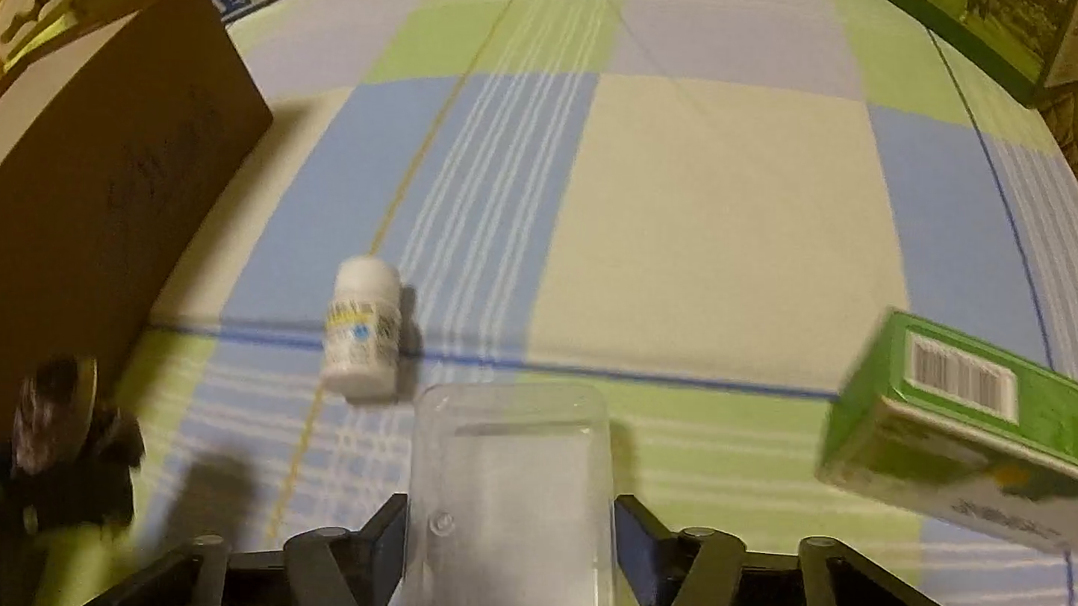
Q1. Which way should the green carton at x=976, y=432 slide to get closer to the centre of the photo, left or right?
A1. left

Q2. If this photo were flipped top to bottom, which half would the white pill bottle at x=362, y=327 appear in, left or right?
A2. left

